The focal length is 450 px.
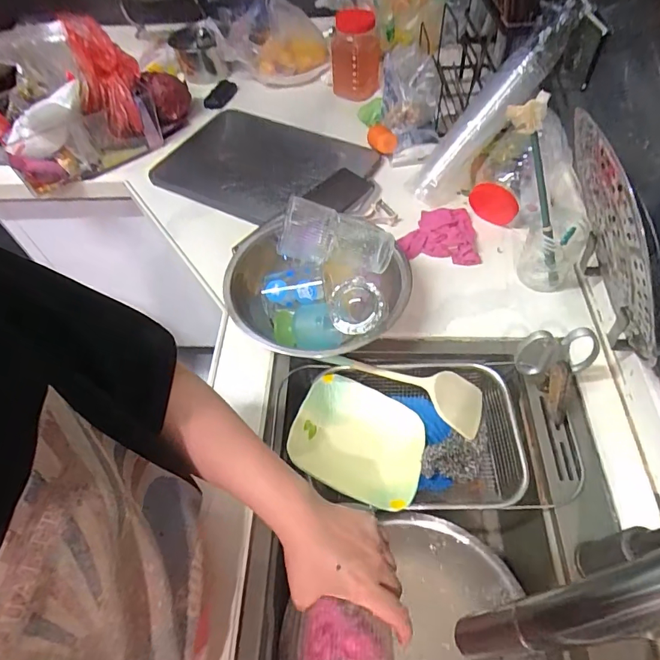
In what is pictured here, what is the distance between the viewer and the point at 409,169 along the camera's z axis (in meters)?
0.955

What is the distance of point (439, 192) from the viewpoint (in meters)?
0.897

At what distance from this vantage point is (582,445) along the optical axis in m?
0.609

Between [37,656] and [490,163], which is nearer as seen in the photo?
[37,656]

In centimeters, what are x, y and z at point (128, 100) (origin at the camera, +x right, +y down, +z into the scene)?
(-45.1, -51.3, 100.6)

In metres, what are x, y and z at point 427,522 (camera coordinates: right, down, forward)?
(0.147, 0.292, 0.680)

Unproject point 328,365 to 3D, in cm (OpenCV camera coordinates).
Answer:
(-0.2, 5.5, 70.2)

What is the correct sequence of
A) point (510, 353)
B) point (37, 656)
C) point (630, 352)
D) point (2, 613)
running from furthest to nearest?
point (510, 353) → point (630, 352) → point (37, 656) → point (2, 613)

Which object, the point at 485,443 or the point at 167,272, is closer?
the point at 485,443

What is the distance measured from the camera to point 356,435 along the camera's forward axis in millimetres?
673

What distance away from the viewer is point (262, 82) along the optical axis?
121.1 cm

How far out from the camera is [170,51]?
1257 mm

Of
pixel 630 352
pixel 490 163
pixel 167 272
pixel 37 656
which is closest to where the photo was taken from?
pixel 37 656

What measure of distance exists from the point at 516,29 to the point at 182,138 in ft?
2.508

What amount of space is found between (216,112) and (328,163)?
397 millimetres

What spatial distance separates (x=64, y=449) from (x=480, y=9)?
1.235m

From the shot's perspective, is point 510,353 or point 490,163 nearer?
point 510,353

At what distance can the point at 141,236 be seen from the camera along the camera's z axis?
3.684 feet

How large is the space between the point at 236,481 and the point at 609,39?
93.8 cm

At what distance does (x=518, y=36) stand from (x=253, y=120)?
59.3 centimetres

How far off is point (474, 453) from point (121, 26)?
1.536 metres

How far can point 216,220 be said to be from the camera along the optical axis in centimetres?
93.3

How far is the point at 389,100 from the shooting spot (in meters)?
1.014
